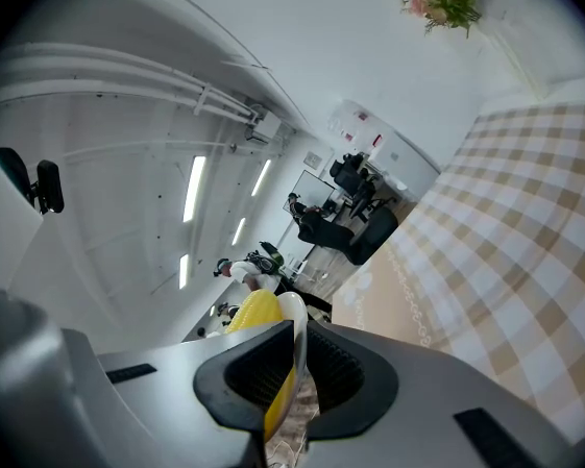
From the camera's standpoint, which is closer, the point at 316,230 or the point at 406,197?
the point at 316,230

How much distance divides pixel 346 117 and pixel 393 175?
61.2cm

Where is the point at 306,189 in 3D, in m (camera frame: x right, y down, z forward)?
(0.325, -1.110, 3.808)

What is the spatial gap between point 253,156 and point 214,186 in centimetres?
146.2

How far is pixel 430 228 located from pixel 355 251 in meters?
1.082

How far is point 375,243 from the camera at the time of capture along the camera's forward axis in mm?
1139

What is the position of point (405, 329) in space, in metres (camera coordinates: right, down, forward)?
(0.203, 0.173, 0.216)

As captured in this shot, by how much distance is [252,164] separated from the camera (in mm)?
4449

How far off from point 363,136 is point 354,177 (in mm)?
1332

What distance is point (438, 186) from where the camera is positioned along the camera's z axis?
33.1 centimetres

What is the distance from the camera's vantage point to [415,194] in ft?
3.620

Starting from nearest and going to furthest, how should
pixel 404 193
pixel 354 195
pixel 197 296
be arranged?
pixel 404 193, pixel 354 195, pixel 197 296

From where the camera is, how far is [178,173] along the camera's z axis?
2596 mm

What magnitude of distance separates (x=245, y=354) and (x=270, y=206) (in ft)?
17.328

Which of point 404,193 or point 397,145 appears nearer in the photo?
point 397,145

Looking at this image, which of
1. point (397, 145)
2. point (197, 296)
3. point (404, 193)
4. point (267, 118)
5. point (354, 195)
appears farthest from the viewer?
point (197, 296)

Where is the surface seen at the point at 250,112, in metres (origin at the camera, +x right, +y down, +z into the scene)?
(-0.711, -2.021, 2.236)

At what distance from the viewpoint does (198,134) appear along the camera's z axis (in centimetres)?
240.4

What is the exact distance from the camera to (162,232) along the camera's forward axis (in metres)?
2.968

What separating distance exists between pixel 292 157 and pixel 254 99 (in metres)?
2.390

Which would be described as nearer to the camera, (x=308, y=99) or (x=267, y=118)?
(x=308, y=99)

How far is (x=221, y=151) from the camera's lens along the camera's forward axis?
3126 millimetres

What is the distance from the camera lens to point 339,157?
462.9 centimetres
